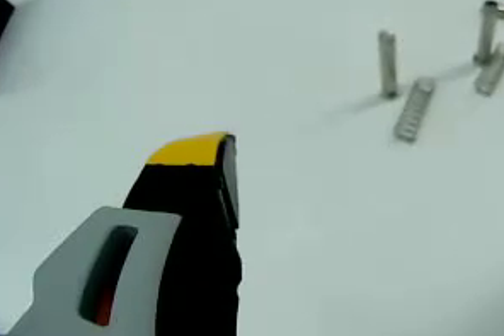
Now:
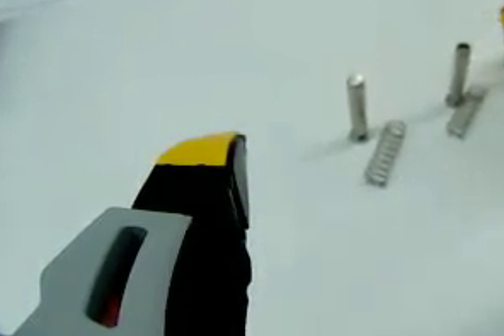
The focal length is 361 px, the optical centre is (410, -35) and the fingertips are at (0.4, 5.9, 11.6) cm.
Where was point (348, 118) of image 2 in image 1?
[378, 75]
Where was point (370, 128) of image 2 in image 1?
[399, 85]
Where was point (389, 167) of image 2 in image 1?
[418, 124]
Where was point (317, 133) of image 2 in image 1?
[345, 93]
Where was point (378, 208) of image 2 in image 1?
[405, 168]
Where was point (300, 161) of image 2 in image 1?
[328, 119]
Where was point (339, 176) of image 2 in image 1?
[368, 134]
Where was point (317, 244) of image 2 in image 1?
[344, 203]
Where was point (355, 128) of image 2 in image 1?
[384, 85]
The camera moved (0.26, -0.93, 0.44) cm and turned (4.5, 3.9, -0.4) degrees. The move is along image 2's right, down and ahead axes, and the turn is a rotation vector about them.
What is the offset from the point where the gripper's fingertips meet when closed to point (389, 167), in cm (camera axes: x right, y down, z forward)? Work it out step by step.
In image 1: (418, 124)
Lens distortion: too large to triangulate
Depth by eye ≈ 22.1 cm
Right of the camera ≈ -1.4 cm
Down from the camera ≈ 13.9 cm
From the fingertips = (right, down, depth) - fingertips = (-1.4, 13.9, 22.1) - (0.4, 5.9, 11.6) = (-1.8, 8.0, 10.5) cm
Between the fingers? no
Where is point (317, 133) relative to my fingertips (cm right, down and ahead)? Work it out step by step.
In image 1: (345, 93)
Lens distortion: too large to triangulate
Depth by eye ≈ 24.5 cm
Right of the camera ≈ -7.0 cm
Down from the camera ≈ 12.7 cm
From the fingertips = (right, down, depth) - fingertips = (-7.0, 12.7, 24.5) - (0.4, 5.9, 11.6) = (-7.4, 6.8, 12.9) cm
Between the fingers? no
